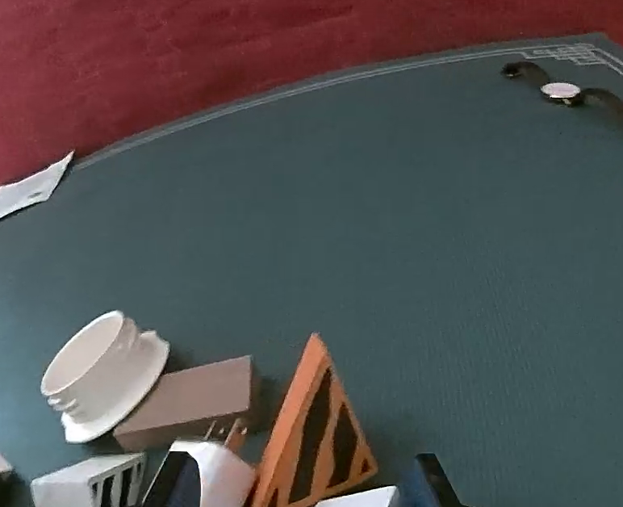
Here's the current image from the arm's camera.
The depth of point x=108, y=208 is 401mm.
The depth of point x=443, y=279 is 212mm.
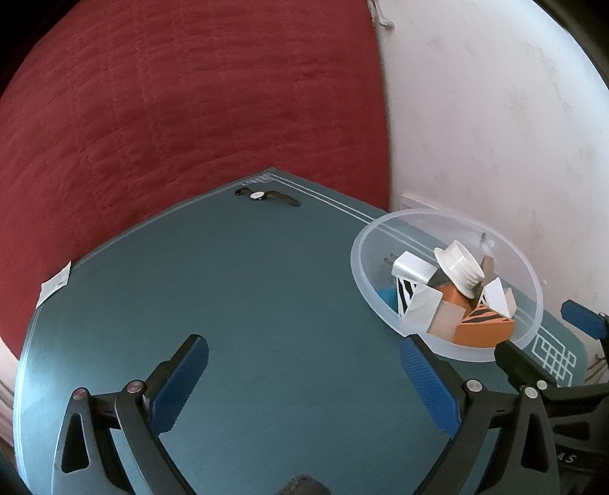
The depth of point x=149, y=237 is 404mm.
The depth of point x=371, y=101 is 666mm.
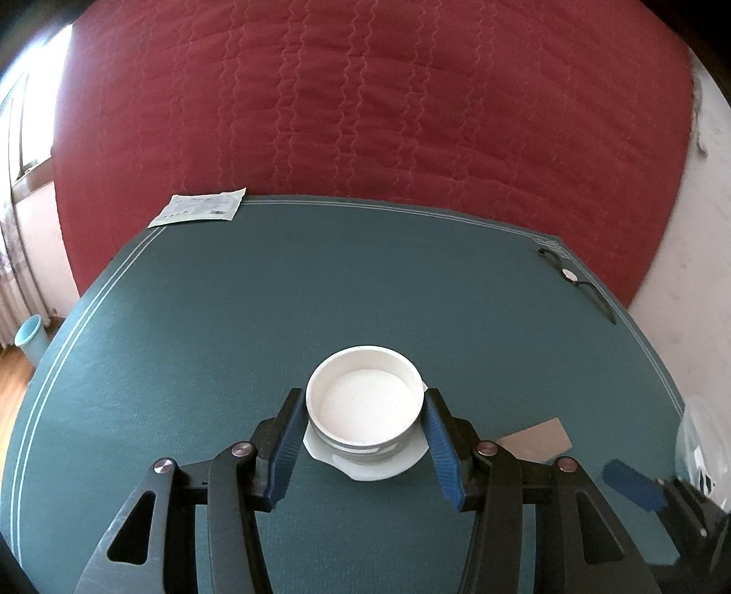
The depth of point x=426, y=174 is 419mm.
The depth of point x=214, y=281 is 241mm.
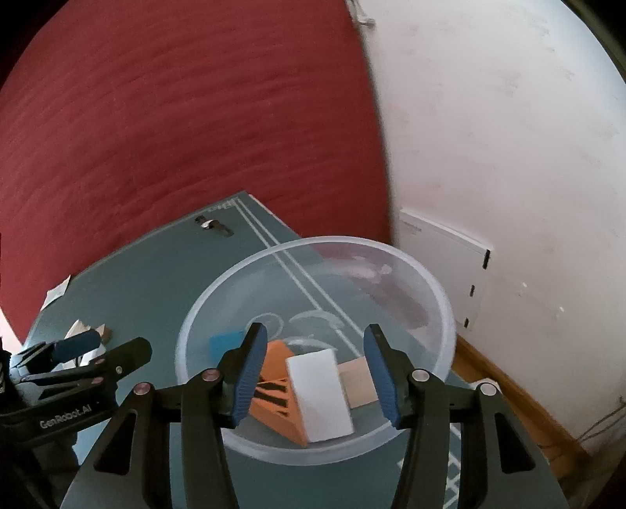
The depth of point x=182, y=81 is 427mm.
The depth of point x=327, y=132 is 670mm.
